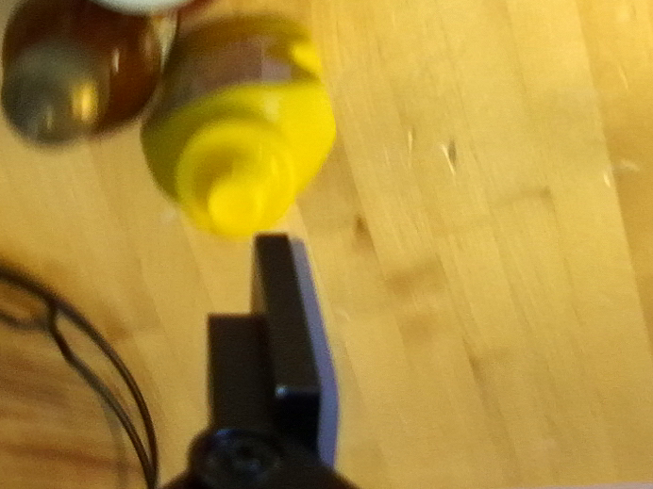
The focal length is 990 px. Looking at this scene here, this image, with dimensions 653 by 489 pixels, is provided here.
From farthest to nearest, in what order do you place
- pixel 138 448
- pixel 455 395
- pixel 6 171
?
1. pixel 455 395
2. pixel 138 448
3. pixel 6 171

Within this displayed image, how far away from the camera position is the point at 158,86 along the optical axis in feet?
1.203

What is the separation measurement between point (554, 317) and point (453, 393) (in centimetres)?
6.3

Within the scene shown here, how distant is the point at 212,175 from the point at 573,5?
21.1cm

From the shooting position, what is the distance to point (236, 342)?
0.132 metres

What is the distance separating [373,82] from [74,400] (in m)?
0.213

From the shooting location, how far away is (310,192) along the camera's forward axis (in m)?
0.472

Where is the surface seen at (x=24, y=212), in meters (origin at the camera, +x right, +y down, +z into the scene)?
(-0.147, -0.015, 0.467)

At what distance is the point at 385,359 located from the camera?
0.513 meters

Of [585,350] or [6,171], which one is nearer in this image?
[6,171]

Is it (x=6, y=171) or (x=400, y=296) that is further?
(x=400, y=296)

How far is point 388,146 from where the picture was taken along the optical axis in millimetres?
465

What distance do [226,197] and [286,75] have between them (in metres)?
0.066

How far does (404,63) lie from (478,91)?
3.6 cm

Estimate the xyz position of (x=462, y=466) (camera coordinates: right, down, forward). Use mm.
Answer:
(69, 116, 542)

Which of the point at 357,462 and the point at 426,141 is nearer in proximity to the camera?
the point at 426,141

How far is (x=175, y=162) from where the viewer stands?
33.6 centimetres

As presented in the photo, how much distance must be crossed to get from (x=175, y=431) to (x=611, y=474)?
0.745 feet

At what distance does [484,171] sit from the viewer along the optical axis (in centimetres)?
47.4

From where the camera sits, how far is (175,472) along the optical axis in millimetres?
533

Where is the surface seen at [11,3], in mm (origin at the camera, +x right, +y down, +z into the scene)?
(-140, -108, 425)

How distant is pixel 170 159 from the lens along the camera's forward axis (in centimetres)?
34.0

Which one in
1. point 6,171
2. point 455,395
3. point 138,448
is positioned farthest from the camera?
point 455,395
